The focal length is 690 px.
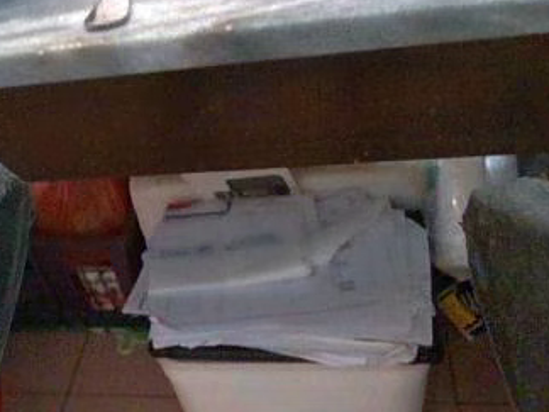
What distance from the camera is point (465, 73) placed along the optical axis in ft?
0.950

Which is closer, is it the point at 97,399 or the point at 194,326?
the point at 194,326

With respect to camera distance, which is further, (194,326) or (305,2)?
(194,326)

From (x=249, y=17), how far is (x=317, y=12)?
27mm

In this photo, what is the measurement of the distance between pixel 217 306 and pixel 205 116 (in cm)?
51.0

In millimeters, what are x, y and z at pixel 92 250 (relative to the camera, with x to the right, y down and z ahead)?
(-279, 67, 1034)

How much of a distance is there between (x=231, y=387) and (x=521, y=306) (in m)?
0.784

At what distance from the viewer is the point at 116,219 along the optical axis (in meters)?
1.026

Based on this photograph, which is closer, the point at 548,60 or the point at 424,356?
the point at 548,60

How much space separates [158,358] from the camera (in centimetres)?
81.4

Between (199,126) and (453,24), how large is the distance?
0.383 ft

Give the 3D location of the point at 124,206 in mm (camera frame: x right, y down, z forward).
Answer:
(-224, 0, 1011)

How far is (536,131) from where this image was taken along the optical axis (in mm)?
317

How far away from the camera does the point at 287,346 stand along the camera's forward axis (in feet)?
2.534

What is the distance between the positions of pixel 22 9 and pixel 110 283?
2.632ft

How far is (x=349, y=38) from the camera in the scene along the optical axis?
274 mm

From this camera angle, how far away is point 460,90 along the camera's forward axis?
29.7 cm

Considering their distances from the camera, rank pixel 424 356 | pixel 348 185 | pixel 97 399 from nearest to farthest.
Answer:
pixel 424 356, pixel 348 185, pixel 97 399

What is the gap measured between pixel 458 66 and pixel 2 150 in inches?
8.44

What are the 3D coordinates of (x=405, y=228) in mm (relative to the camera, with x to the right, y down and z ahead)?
(154, 25, 847)

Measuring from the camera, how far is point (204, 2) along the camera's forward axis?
292 millimetres

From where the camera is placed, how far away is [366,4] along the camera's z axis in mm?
270

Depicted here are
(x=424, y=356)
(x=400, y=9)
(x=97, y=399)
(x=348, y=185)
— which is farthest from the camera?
(x=97, y=399)
